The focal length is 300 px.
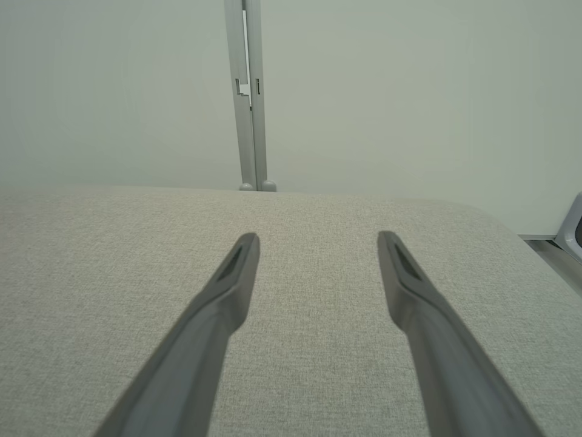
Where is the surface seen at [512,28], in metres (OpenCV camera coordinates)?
(0.483, -0.414, 0.604)

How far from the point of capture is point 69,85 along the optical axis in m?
0.707

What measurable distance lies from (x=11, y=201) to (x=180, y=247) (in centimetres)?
31.0

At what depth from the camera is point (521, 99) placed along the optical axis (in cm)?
67.7

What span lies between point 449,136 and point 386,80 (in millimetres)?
222

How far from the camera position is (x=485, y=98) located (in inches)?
26.82

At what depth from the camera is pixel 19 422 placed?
0.187m

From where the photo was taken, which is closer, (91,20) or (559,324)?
(559,324)

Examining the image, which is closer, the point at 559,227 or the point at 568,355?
the point at 568,355

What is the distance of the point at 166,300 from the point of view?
0.867ft

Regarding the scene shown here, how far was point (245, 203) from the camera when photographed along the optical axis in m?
0.429

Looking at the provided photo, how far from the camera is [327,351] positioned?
0.223 metres

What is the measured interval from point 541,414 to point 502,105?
736 millimetres

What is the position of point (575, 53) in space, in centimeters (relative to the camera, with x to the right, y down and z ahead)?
(65.0, -37.8, 61.7)

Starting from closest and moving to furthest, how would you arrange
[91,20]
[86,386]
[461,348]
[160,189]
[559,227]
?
[461,348] → [86,386] → [160,189] → [91,20] → [559,227]

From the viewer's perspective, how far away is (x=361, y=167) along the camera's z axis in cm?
78.4

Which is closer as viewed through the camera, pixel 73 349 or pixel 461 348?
pixel 461 348

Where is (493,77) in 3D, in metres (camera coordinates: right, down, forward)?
(0.470, -0.329, 0.656)

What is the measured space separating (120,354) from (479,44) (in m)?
0.830

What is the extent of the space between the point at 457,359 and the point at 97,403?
22.9cm

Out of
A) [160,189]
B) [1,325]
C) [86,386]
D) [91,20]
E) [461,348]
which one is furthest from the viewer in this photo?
[91,20]

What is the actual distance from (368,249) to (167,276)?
21.1 centimetres

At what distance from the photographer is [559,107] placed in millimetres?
679
